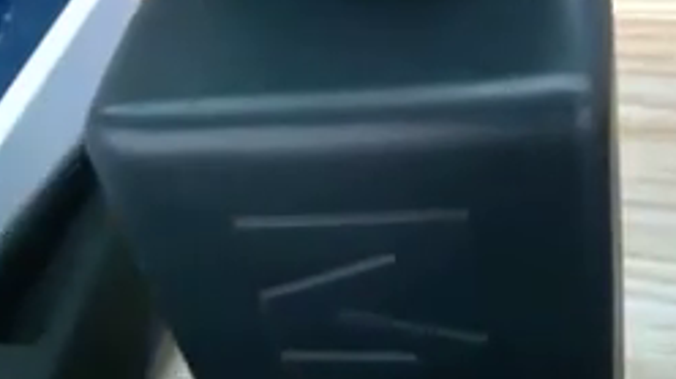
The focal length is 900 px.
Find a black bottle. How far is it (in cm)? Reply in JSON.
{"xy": [350, 129], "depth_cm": 5.8}
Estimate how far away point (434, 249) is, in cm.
6.3
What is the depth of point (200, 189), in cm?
6.1
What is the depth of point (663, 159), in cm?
19.7
